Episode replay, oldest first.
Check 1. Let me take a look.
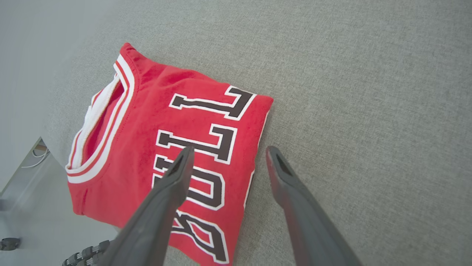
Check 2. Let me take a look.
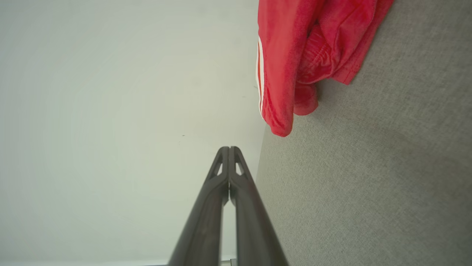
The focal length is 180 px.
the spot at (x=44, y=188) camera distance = 64.1 centimetres
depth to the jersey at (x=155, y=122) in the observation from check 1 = 14.8 centimetres
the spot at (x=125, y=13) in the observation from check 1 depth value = 32.6 centimetres
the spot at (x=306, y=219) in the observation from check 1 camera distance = 6.4 centimetres
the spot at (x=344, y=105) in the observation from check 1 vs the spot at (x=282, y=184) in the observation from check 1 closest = the spot at (x=282, y=184) in the observation from check 1
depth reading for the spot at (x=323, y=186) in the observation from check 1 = 12.7 centimetres
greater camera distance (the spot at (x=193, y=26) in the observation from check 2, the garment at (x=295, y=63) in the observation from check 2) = the spot at (x=193, y=26) in the observation from check 2
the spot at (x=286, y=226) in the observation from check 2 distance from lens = 29.8 centimetres
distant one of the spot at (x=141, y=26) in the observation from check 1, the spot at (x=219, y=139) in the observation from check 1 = the spot at (x=141, y=26) in the observation from check 1
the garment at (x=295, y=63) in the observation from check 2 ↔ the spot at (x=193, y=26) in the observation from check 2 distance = 43.8 centimetres
